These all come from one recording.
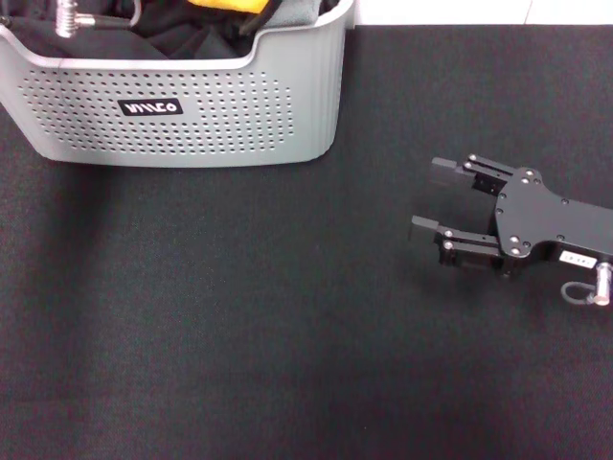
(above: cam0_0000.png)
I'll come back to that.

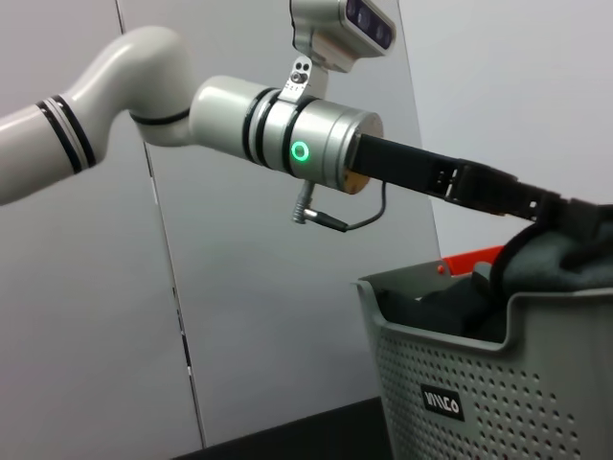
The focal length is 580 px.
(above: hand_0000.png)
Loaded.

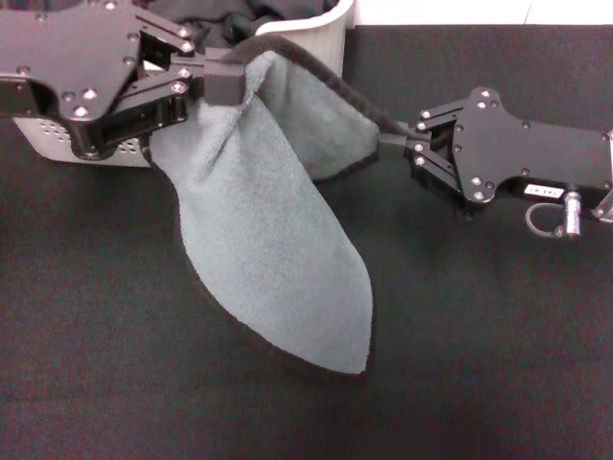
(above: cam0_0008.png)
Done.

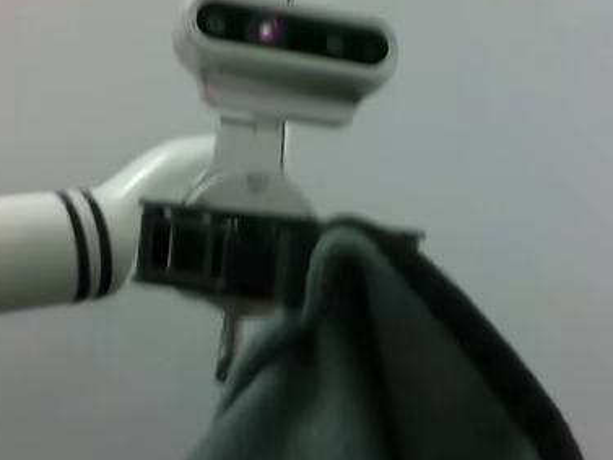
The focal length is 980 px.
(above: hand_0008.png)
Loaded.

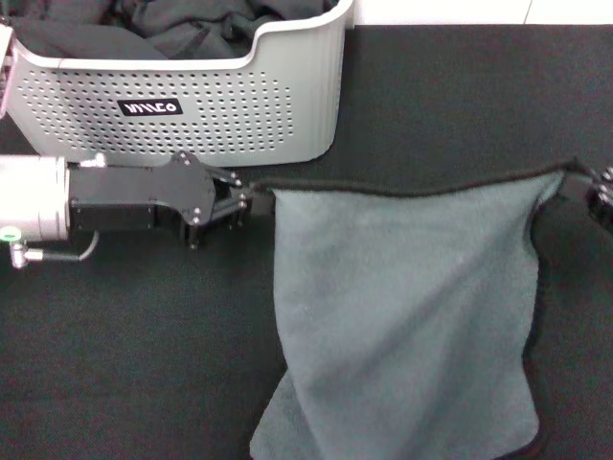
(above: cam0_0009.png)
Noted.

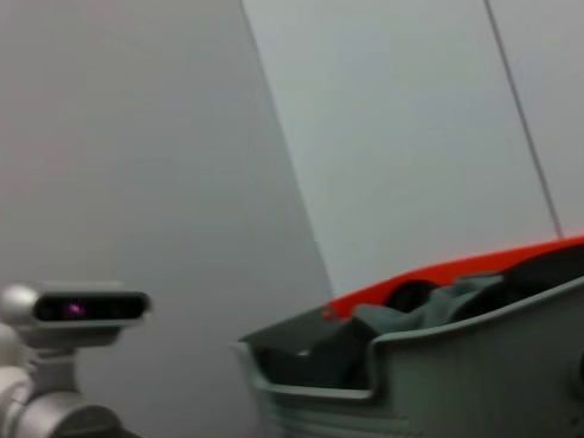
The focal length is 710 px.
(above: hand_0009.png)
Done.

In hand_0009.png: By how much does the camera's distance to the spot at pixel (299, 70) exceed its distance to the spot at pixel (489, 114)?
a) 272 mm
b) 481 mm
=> a)
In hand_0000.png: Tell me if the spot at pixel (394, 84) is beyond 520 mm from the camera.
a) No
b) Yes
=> b)
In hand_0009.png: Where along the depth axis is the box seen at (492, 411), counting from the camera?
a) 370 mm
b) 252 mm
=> a)
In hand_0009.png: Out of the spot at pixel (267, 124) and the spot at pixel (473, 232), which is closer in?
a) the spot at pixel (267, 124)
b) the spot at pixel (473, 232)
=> b)
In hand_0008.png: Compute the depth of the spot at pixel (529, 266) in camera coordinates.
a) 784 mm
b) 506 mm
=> a)
